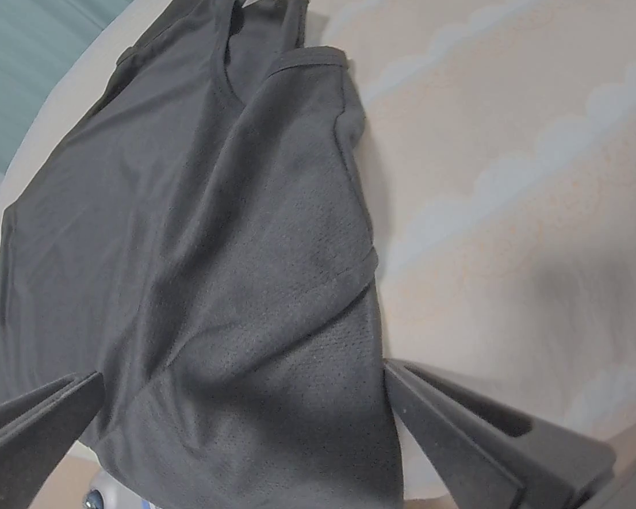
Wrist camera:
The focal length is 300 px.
The point at (202, 88) sits 18.9 centimeters from the camera.
Seen from the camera, the point at (256, 474) lies at a depth of 9.2 centimeters.
Along the camera's viewing axis, the point at (225, 286) is 12.1 centimeters out.
Measured from the camera, the point at (448, 158) is 11.1 centimeters away.
The point at (225, 286) lies at a distance from the point at (256, 474) of about 7.3 centimeters.
Of the point at (493, 144) and the point at (145, 102), nearest the camera position is the point at (493, 144).
The Euclidean distance from the point at (145, 102) to the point at (202, 88) measures 8.8 centimeters.
